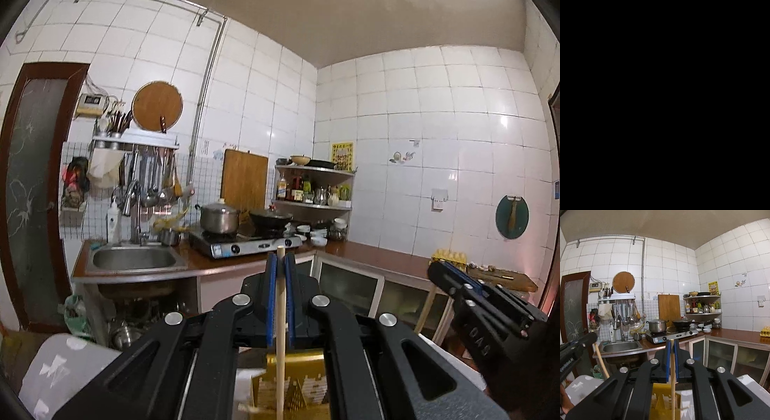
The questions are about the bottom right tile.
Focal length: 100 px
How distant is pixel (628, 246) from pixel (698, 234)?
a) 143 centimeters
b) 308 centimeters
a

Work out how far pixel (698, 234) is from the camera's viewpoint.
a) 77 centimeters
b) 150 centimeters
b

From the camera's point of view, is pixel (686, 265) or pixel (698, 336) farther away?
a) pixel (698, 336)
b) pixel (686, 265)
b

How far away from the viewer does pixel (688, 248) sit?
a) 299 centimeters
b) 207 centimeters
b

